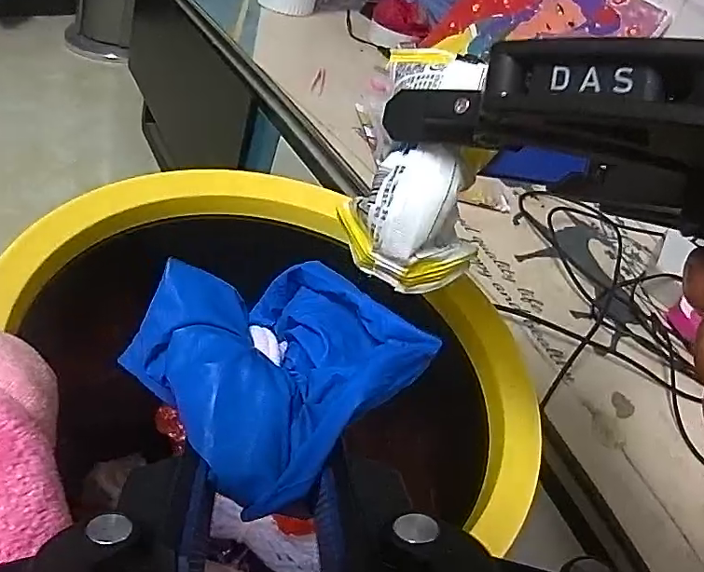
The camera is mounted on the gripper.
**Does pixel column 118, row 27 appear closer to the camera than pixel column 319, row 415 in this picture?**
No

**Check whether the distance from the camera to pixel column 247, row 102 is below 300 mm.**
No

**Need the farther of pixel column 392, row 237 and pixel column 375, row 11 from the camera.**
Pixel column 375, row 11

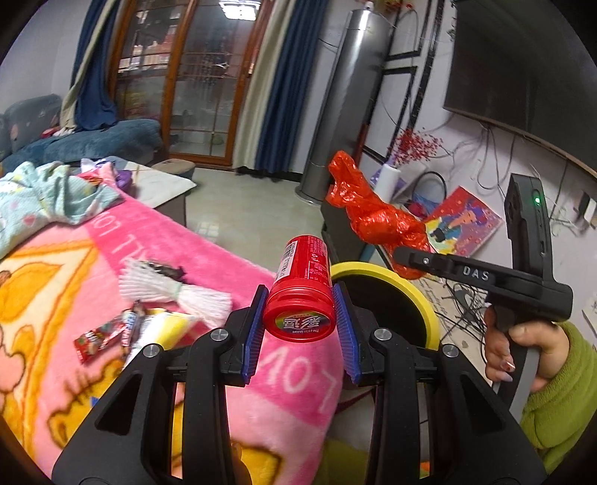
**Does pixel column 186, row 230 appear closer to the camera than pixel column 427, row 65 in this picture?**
Yes

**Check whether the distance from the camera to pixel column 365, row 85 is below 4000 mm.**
Yes

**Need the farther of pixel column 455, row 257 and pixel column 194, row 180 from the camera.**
Pixel column 194, row 180

